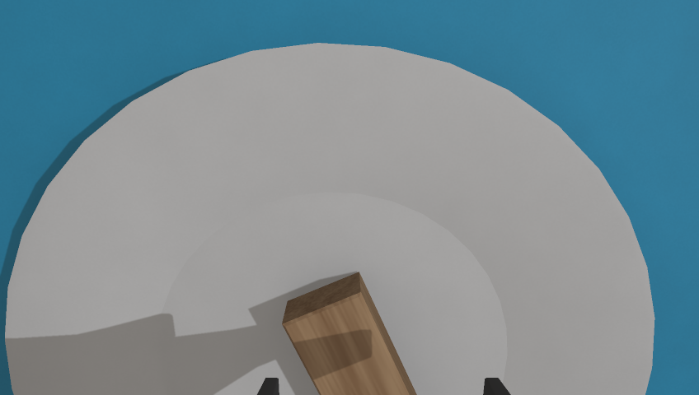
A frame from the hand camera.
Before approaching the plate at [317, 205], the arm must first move 22 millimetres to the left and 38 millimetres up.
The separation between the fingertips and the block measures 42 millimetres.
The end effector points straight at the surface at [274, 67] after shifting 35 millimetres to the left and 92 millimetres up.
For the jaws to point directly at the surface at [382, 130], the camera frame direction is up.
